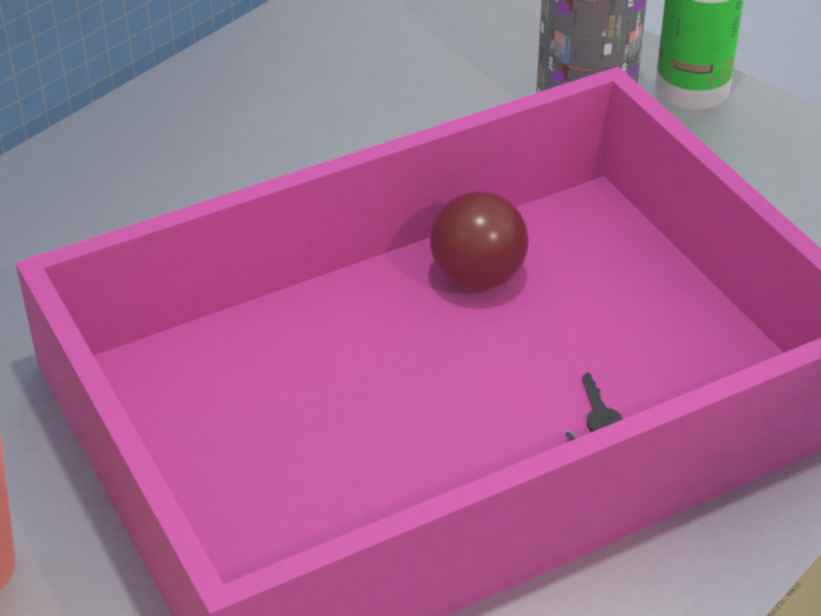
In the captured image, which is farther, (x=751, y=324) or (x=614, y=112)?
(x=614, y=112)

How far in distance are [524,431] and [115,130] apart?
374mm

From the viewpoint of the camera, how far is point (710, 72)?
3.560 ft

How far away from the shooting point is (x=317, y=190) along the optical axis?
93.6 cm

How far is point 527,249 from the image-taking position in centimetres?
95.0

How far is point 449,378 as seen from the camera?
915 mm

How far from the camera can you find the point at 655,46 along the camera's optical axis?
1159 millimetres

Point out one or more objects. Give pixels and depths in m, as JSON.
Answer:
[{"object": "ball", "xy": [479, 241], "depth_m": 0.929}]

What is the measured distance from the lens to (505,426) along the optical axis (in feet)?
2.91

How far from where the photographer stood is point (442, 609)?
794 millimetres

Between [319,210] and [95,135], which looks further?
[95,135]

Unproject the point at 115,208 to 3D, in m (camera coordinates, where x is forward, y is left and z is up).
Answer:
(1.030, 0.183, 0.062)

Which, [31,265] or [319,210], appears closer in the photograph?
[31,265]

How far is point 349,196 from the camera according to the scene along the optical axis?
950 mm

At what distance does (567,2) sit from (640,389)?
26.2 centimetres

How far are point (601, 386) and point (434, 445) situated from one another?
0.333 ft

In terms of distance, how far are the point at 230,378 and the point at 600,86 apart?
0.28 m

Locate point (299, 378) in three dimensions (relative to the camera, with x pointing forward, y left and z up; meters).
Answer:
(0.915, 0.061, -0.039)
